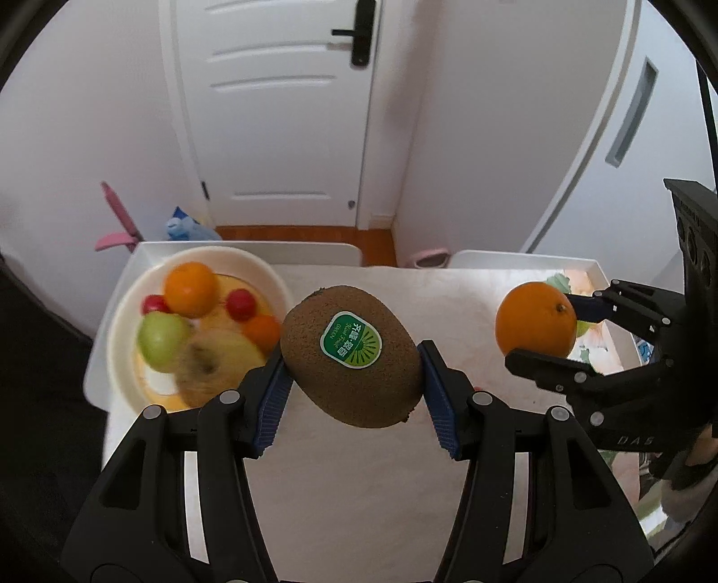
- Depth to the point at x=207, y=320, please. (in millimeters)
= 244
- Depth to the point at x=352, y=415, please. (in millimeters)
= 95
- Depth to the point at x=427, y=202, please. (in millimeters)
= 892
- Depth to the point at x=506, y=340, please. (in millimeters)
= 154
- Depth to the point at x=364, y=402, please. (in millimeters)
= 92
- Depth to the point at x=506, y=219, please. (in millimeters)
= 447
- In this image, is the point at x=210, y=480 over 30 millimetres away from the camera? Write 1 for yes and 0 for no.
= 1
- Estimate the true distance between the point at x=506, y=340 and the point at x=506, y=219. (in millimeters)
= 372
